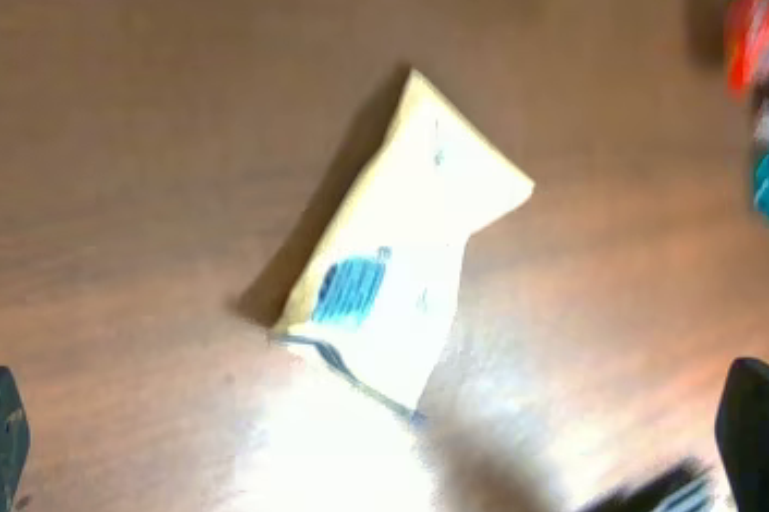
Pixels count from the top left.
Prompt: How far forward, along the gripper's axis, is the packet at column 371, row 301 from the tips of the jaws, in mm? No need to be exact.
Response: about 320 mm

